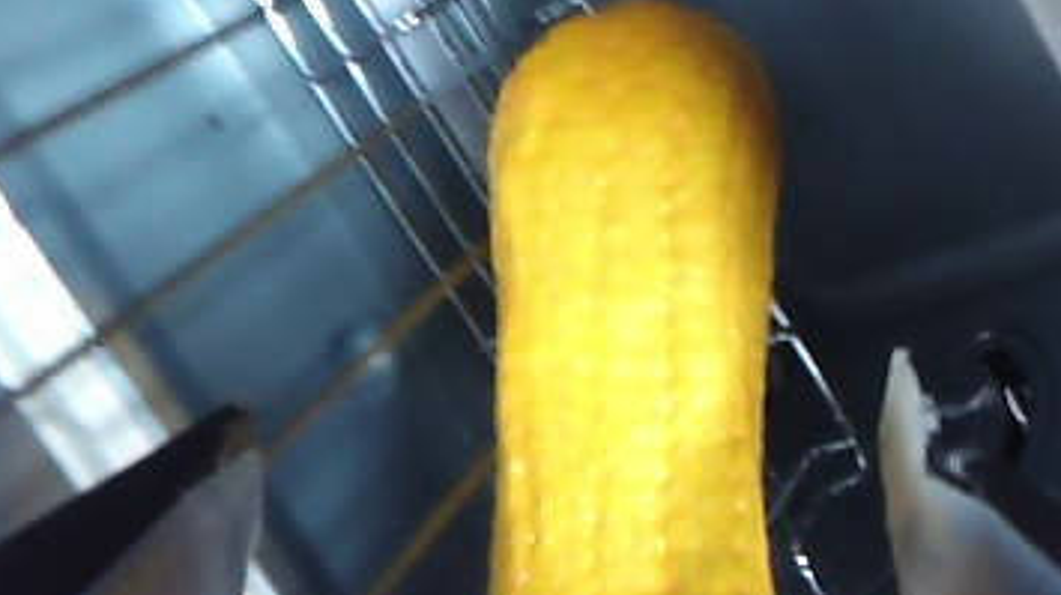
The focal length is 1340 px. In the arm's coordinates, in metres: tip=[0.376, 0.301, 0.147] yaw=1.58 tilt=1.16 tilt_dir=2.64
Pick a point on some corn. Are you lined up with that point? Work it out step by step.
Corn: at (635, 426)
Going straight down, the gripper lands at: (581, 441)
Error right in the picture ≈ 0.008 m
Error up in the picture ≈ 0.004 m
Picture right, in the arm's axes = (cos(yaw), sin(yaw)) = (cos(1.58), sin(1.58)) = (-0.009, 1.000)
Picture up, in the arm's axes = (-sin(yaw), cos(yaw)) = (-1.000, -0.009)
Move = error right × picture right + error up × picture up = 0.008 × (-0.009, 1.000) + 0.004 × (-1.000, -0.009) = (-0.004, 0.008) m
Target = tip + move = (0.376, 0.301) + (-0.004, 0.008) = (0.372, 0.309) m
Length of the move = √((-0.004)² + 0.008²) = 0.009 m
Lined up (within 0.02 m)? 0.009 < 0.02, so yes
